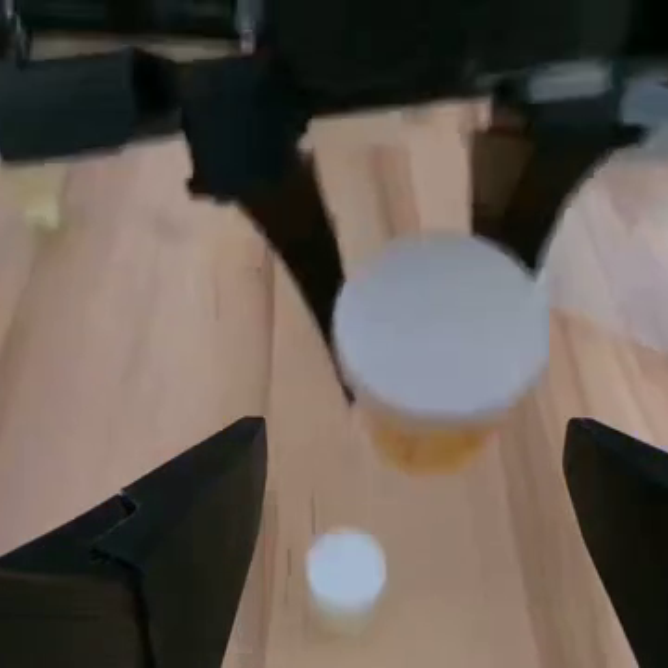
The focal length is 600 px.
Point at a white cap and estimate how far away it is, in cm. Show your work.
Pixel: (442, 308)
Endpoints: (334, 327), (548, 327)
Size in the image = 548 - 334 = 214 px
True size ≈ 4.7 cm
Depth = focal length × true size / size in the image = 600 × 4.7 / 214 = 13.2 cm
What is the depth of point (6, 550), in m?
0.248
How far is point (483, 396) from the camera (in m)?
0.124
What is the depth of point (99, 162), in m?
0.398
